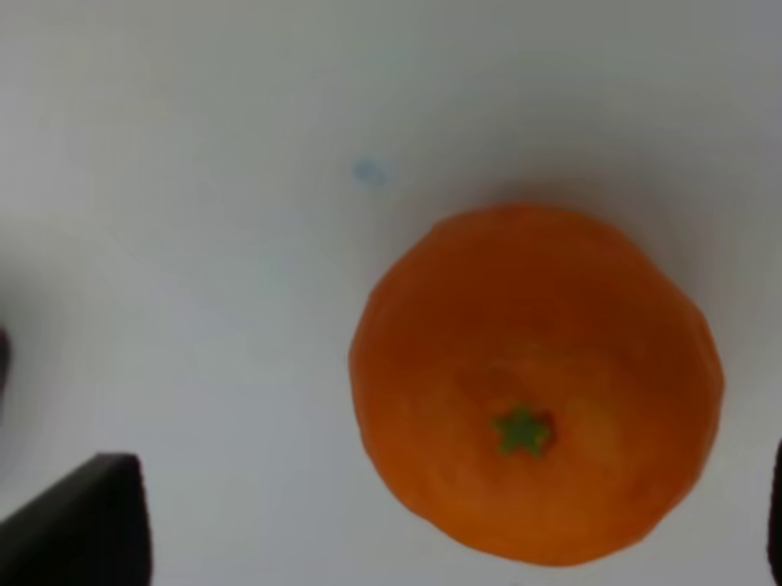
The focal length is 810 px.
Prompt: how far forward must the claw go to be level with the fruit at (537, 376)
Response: 24 millimeters.

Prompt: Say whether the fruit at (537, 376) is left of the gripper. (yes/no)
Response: No.

